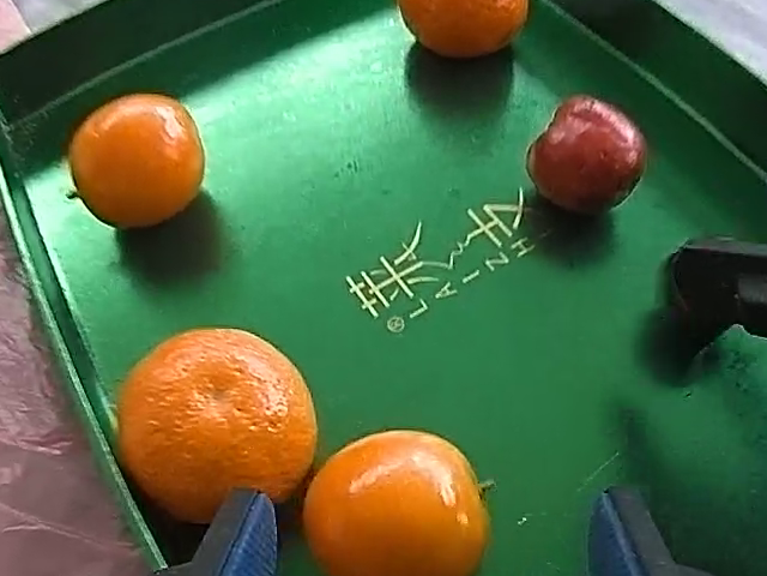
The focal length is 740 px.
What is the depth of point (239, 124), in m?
0.239
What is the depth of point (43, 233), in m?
0.214
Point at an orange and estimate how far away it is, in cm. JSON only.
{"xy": [396, 520], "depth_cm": 14.0}
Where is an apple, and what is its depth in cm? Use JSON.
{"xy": [587, 154], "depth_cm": 19.8}
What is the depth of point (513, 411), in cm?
18.4
